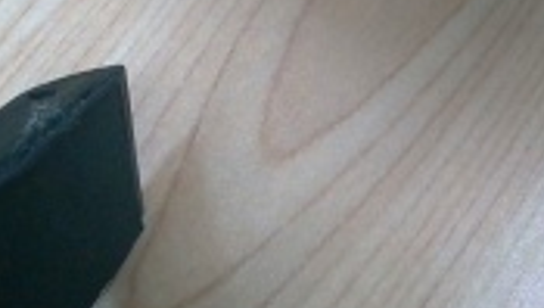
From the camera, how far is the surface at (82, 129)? 0.079 m, roughly.
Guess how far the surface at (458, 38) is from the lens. Approximately 0.103 m.
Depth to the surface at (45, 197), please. 0.073 m.
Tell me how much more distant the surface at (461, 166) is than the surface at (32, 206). Roughly 0.025 m farther from the camera.
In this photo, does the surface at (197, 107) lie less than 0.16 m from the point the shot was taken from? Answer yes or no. Yes
